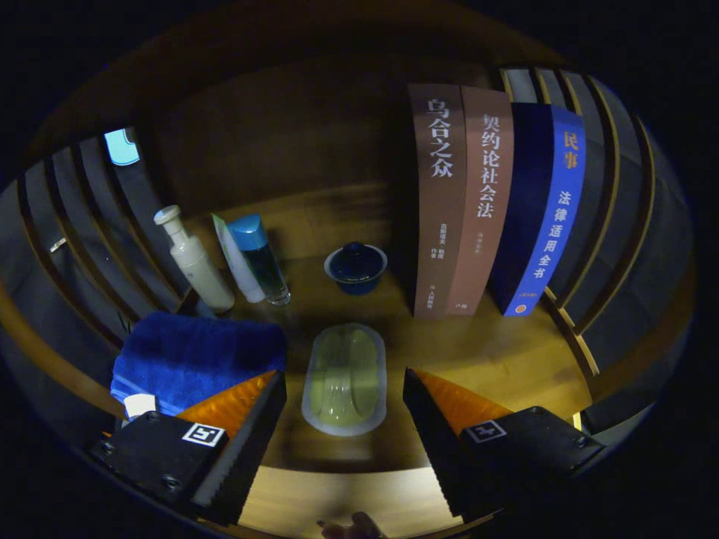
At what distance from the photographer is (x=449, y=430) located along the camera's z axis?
7.1cm

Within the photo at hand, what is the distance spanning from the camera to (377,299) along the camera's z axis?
0.303 m

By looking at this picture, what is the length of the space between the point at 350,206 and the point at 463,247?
0.194m

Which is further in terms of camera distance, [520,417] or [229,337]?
[229,337]

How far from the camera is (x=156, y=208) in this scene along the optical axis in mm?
266

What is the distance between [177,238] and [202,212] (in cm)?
12.3

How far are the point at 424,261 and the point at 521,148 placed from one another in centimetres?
16.0

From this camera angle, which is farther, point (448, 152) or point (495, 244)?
point (495, 244)

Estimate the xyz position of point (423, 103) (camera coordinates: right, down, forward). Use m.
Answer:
(0.045, -0.127, 0.122)

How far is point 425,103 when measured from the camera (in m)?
0.122

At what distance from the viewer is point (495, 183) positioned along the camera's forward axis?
0.157 m

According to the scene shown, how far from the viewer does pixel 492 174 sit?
6.01 inches

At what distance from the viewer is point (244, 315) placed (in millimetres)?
301

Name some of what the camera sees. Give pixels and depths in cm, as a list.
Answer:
- cream bottle [195,260]: 25.3 cm
- wooden countertop [504,351]: 21.6 cm
- white tube [237,262]: 27.3 cm
- small dark blue lidded cup [356,267]: 28.7 cm
- folded blue towel [193,360]: 17.4 cm
- pale green oval soap dish [345,379]: 16.7 cm

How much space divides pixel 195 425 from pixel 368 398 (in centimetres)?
13.9

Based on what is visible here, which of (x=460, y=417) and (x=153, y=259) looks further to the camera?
(x=153, y=259)

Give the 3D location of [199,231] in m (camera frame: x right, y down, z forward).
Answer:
(-0.273, -0.079, 0.354)

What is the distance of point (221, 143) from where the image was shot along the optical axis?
0.259 metres
